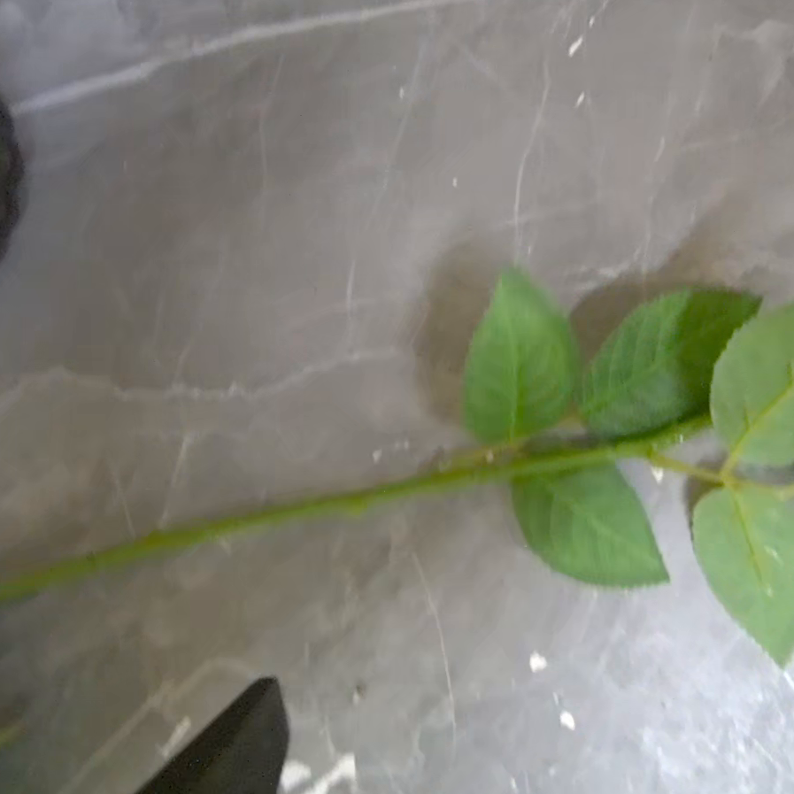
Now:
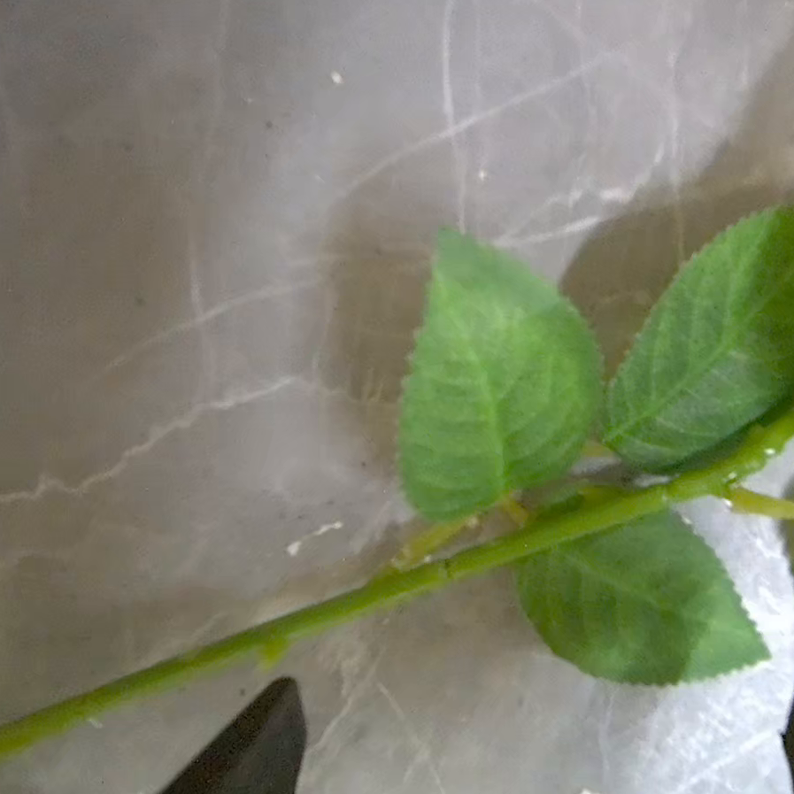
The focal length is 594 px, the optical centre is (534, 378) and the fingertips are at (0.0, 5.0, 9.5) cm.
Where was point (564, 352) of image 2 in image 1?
[558, 342]
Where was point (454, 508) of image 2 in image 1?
[482, 428]
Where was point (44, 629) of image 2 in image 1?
[211, 481]
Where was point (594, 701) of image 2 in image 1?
[551, 592]
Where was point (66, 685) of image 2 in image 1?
[217, 516]
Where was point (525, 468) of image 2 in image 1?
[527, 414]
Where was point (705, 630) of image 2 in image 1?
[628, 552]
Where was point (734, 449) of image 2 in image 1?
[658, 432]
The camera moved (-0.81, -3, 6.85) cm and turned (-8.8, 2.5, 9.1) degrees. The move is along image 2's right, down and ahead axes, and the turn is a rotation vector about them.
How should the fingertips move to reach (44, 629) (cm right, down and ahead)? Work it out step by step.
Same point in image 1: (211, 481)
Lens distortion: small
With the camera's turn undone = (211, 481) rotated by (8.8, -2.5, -9.1) degrees = (197, 442)
Shift in y = 442 − 629 = -187 px
Pixels from centre = 442 − 378 = 64 px
Depth = (focal length × move down − pixels from centre × move ahead) / shift = (594 × (-3) − 64 × 6.85) / (-187) = (-1782 − 438.4) / (-187) = -2220.4 / (-187) = 11.9 cm
Right of the camera ≈ -9.8 cm
Down from the camera ≈ 4.7 cm
From the fingertips = (right, down, depth) − fingertips = (-9.8, 4.7, 11.9) − (0.0, 5.0, 9.5) = (-9.8, -0.3, 2.4) cm
Between the fingers? no
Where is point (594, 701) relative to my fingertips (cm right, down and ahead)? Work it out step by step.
Same point in image 1: (551, 592)
Lens distortion: small
With the camera's turn undone = (551, 592) rotated by (8.8, -2.5, -9.1) degrees = (550, 491)
Shift in y = 491 − 701 = -210 px
Pixels from centre = 491 − 378 = 113 px
Depth = (focal length × move down − pixels from centre × move ahead) / shift = (594 × (-3) − 113 × 6.85) / (-210) = (-1782 − 774.05) / (-210) = -2556.05 / (-210) = 12.2 cm
Right of the camera ≈ 1.2 cm
Down from the camera ≈ 6.3 cm
From the fingertips = (right, down, depth) − fingertips = (1.2, 6.3, 12.2) − (0.0, 5.0, 9.5) = (1.2, 1.3, 2.7) cm
Between the fingers? no
